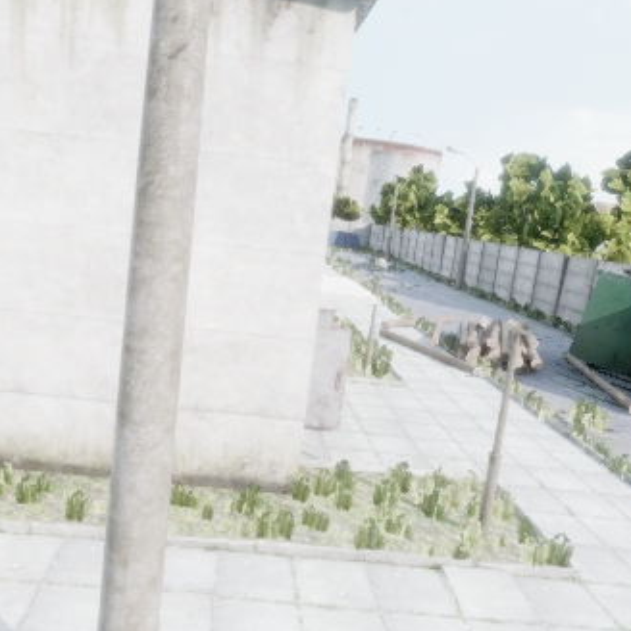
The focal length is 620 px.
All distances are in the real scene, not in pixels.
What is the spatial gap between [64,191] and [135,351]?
605cm

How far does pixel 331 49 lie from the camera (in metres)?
8.99

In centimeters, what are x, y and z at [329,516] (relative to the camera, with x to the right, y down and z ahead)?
(18, 310, 965)

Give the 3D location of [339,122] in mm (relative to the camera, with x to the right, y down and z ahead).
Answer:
(319, -2892, 9188)

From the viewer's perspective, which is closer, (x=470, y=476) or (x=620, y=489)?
(x=470, y=476)

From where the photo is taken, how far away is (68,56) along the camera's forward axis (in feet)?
28.0

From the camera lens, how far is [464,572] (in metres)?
8.56

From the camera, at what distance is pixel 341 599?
765 centimetres

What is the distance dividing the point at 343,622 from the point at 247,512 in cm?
232

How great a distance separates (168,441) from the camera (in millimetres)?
4048

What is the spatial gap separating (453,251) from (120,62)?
153 feet

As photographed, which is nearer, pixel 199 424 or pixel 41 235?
pixel 41 235

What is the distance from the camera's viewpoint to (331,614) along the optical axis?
7331 millimetres

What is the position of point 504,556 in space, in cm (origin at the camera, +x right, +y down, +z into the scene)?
(268, 348, 929)

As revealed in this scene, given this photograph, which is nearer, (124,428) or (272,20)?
(124,428)

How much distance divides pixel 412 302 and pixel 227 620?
30.3 m

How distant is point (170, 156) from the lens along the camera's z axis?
366 cm

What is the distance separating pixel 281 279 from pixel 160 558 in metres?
5.77

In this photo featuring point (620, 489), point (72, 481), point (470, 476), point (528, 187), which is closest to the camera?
point (72, 481)

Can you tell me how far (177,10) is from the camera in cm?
353

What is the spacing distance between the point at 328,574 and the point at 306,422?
5170 millimetres

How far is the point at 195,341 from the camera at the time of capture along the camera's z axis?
952 centimetres

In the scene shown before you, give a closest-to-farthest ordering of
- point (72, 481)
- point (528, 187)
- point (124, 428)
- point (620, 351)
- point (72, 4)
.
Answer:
point (124, 428)
point (72, 4)
point (72, 481)
point (620, 351)
point (528, 187)
